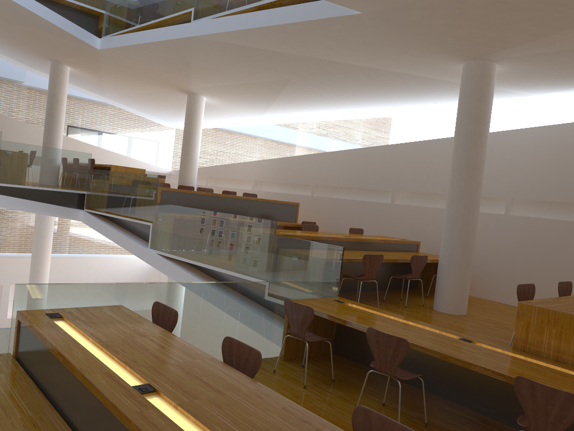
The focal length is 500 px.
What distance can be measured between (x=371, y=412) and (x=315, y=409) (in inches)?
69.5

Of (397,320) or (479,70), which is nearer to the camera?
(397,320)

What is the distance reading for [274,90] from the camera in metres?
9.89

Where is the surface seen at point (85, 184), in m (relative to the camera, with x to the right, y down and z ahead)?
(-4.01, -0.62, 9.89)

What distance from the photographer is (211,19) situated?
726 cm

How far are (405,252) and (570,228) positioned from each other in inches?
92.2

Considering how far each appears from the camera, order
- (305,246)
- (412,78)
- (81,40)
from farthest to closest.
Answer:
(81,40) > (412,78) > (305,246)

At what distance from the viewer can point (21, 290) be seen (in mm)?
3561

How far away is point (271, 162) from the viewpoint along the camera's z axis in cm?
1224

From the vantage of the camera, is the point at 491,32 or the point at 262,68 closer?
the point at 491,32

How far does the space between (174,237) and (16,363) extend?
444 centimetres

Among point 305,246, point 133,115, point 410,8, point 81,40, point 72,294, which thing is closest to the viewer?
point 72,294

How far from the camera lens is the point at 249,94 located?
10.6 metres

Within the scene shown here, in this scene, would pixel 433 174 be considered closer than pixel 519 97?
No

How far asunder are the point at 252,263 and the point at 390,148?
4.40 meters

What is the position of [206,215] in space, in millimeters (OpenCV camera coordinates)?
(-1161, -4, 7173)

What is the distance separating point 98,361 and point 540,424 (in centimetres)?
254

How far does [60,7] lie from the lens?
9.54 m

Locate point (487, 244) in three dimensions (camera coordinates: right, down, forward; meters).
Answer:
(3.24, 0.47, 8.01)

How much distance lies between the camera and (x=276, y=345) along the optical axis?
500 cm

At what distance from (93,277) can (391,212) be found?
9.50m

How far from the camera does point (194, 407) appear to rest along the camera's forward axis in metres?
2.25

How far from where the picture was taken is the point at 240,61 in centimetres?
841
